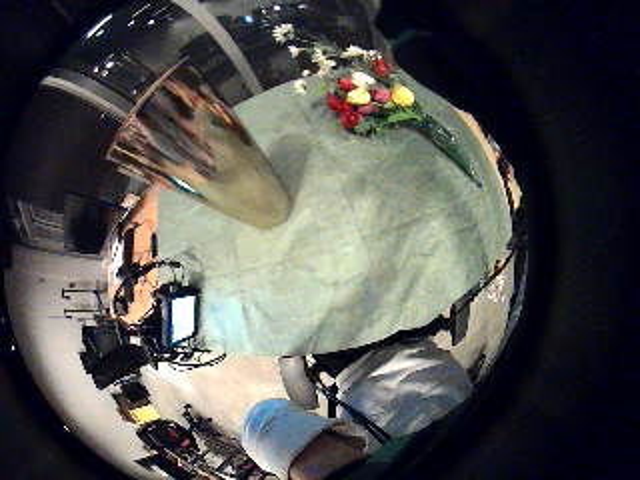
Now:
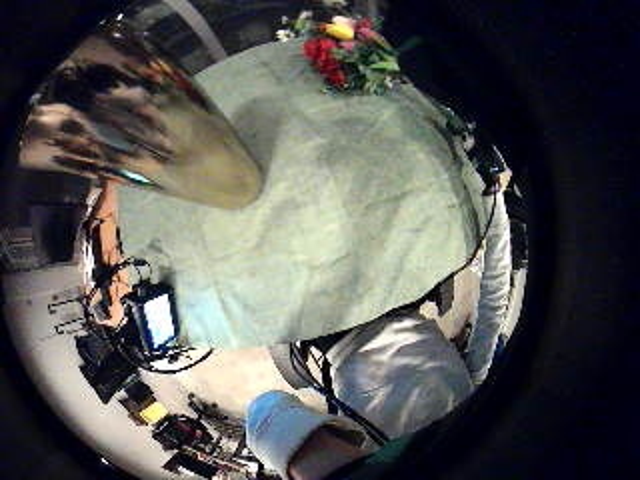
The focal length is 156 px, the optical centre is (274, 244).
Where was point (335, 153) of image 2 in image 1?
[353, 185]
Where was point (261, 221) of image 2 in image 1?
[286, 240]
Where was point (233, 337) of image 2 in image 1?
[248, 342]
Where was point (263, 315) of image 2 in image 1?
[279, 324]
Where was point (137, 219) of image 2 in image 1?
[175, 226]
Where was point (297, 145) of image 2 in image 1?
[321, 177]
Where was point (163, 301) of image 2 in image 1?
[189, 301]
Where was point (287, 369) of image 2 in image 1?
[293, 385]
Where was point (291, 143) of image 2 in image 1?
[316, 175]
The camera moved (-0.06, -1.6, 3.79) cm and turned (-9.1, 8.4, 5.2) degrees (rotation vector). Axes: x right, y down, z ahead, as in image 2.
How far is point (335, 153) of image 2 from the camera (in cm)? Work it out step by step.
Match in image 1: (353, 185)
Lens distortion: too large to triangulate
Depth ≈ 20.9 cm
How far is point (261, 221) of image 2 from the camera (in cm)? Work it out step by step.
Match in image 1: (286, 240)
Lens distortion: small
With the camera's turn undone = (286, 240) rotated by (9.1, -8.4, -5.2) degrees = (262, 215)
Disparity in y = 215 - 221 = -6 px, too small to triangulate
Depth ≈ 24.6 cm
